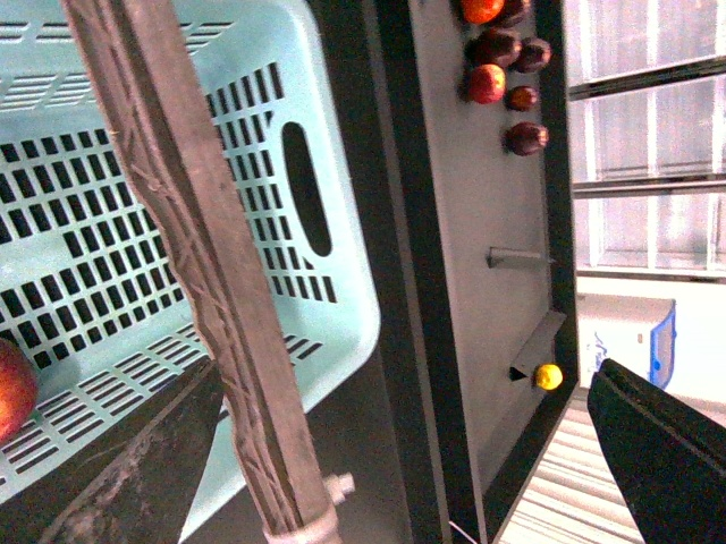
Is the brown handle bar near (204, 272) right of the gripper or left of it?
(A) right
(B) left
B
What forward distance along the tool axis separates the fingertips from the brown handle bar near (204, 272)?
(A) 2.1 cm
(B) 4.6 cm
B
